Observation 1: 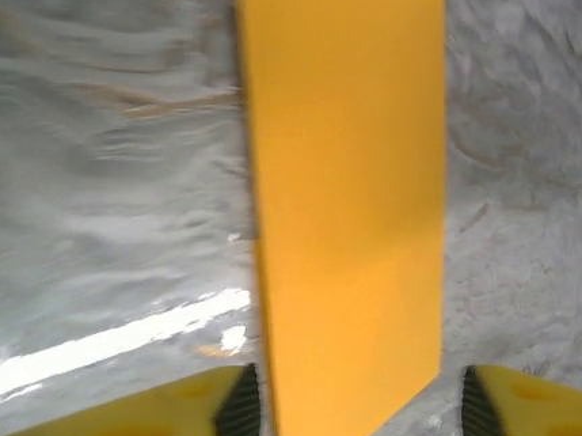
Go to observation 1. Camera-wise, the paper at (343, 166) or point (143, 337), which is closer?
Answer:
Point (143, 337)
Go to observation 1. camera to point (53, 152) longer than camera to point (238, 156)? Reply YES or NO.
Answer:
NO
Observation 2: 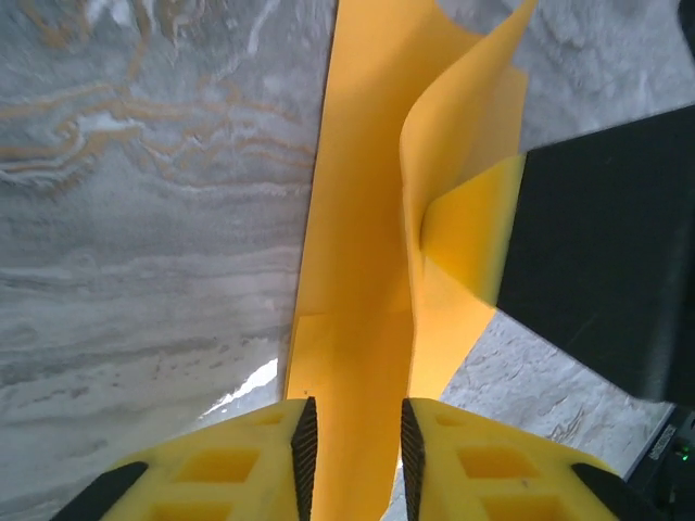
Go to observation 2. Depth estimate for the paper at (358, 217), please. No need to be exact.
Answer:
Approximately 12 cm
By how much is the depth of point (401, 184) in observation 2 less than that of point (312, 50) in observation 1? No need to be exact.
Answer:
4 cm
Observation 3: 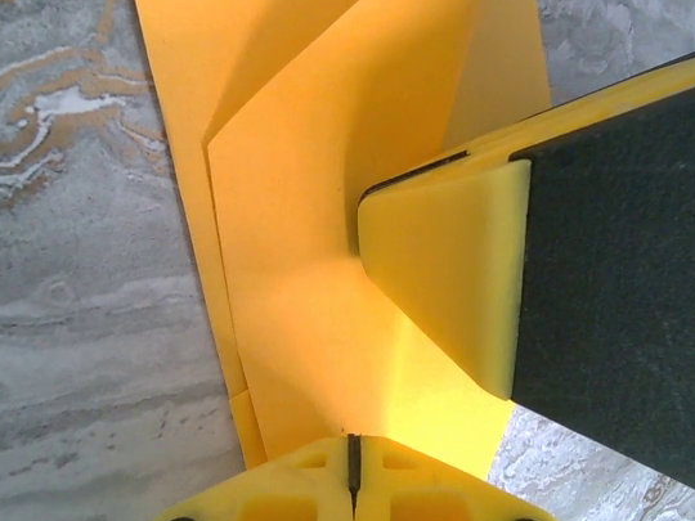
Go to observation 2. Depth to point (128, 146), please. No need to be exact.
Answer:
Approximately 9 cm
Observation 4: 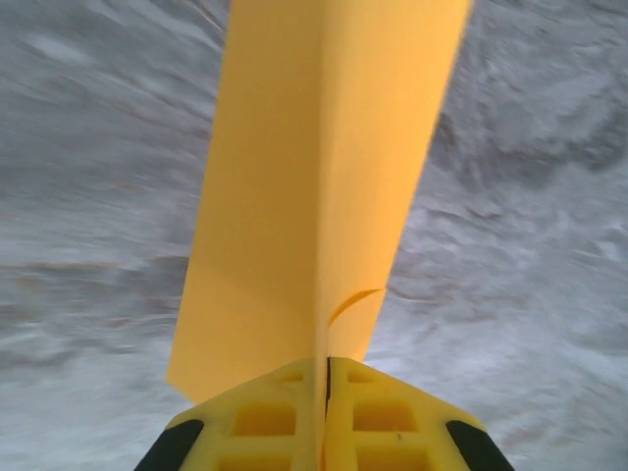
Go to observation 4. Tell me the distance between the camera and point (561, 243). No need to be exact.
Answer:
Approximately 37 cm
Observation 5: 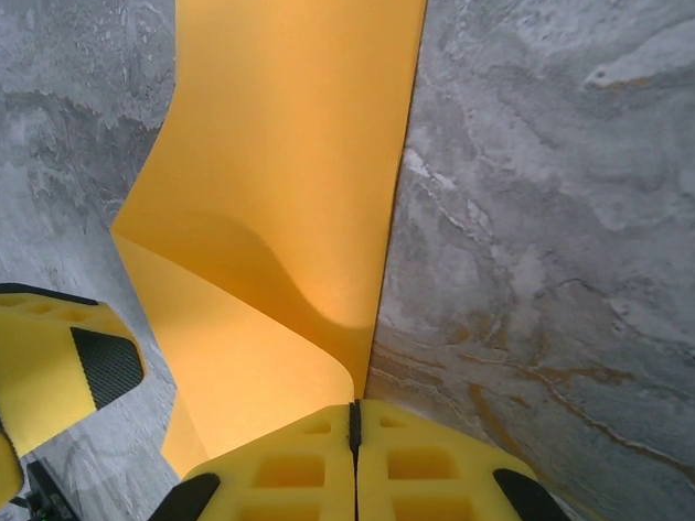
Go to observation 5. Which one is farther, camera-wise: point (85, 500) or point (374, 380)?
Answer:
Point (85, 500)
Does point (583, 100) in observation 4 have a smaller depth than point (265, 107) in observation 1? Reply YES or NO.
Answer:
NO
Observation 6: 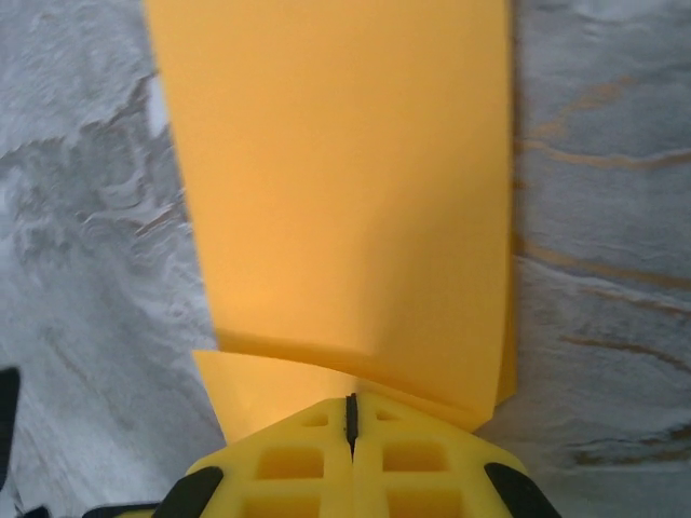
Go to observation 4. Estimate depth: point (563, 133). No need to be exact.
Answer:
Approximately 39 cm
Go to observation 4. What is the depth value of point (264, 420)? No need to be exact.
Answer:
Approximately 7 cm
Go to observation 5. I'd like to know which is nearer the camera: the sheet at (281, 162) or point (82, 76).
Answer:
The sheet at (281, 162)
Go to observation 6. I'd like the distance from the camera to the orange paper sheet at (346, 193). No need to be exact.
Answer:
Approximately 9 cm
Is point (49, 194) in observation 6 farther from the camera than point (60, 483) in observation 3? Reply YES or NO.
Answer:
YES
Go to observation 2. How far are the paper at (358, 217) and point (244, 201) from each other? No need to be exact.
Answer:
Approximately 4 cm
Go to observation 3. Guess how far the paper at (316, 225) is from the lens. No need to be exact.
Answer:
Approximately 9 cm
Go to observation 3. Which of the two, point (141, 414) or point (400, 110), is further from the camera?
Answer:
Point (400, 110)
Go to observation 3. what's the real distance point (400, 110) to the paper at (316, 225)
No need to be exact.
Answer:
Approximately 3 cm
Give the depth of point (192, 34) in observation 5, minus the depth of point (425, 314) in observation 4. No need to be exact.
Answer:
-18 cm
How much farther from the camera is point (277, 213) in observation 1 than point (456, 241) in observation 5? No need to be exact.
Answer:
9 cm
